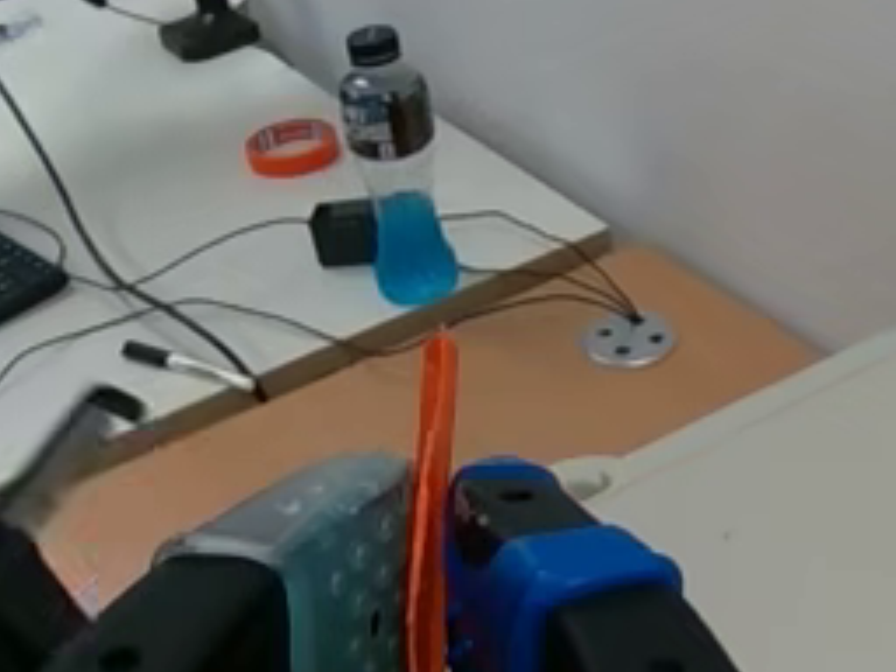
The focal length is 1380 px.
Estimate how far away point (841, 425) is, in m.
0.63
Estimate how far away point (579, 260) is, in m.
1.20
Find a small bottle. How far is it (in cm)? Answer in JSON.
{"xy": [386, 92], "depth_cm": 103.3}
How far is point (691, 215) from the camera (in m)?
1.12
